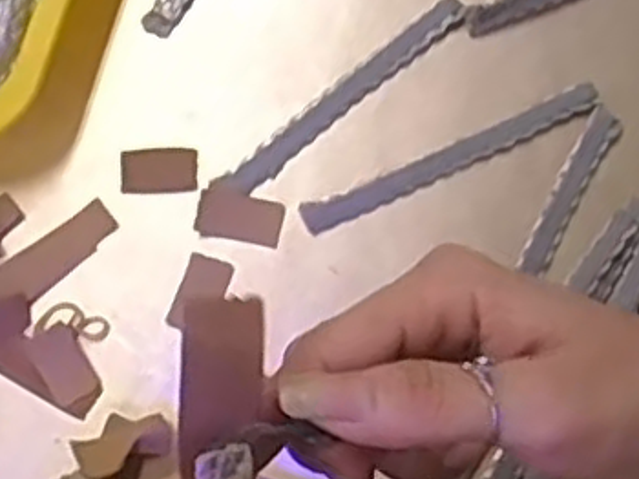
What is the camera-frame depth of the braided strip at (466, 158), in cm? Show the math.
Edge pixels: (303, 223), (597, 96)
True size across the line of sight ≈ 14.0 cm
Size in the image = √((597 − 303)² + (223 − 96)²) = 320 px
Focal length ≈ 1050 px
Distance from the camera = focal length × true size ÷ size in the image = 1050 × 14.0 ÷ 320 = 45.9 cm
